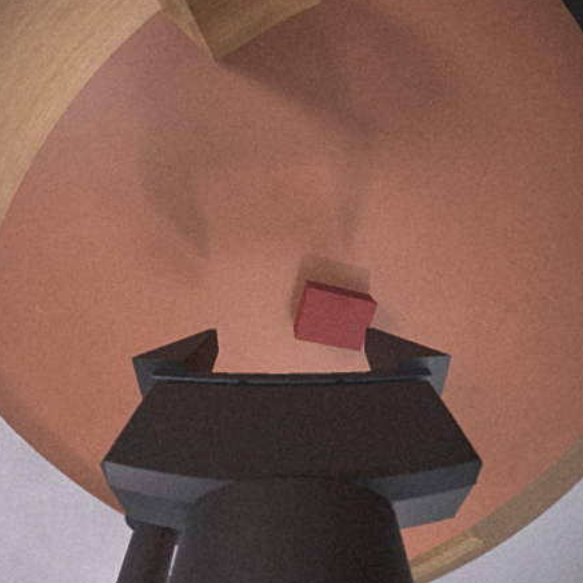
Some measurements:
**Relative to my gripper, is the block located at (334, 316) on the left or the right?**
right

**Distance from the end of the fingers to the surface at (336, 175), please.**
10.5 cm

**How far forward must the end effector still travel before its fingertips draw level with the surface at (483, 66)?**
4.9 cm

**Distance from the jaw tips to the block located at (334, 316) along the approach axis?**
2.9 cm

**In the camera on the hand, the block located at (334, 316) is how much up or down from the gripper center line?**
up by 0.2 cm

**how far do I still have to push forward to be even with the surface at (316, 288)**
3.0 cm

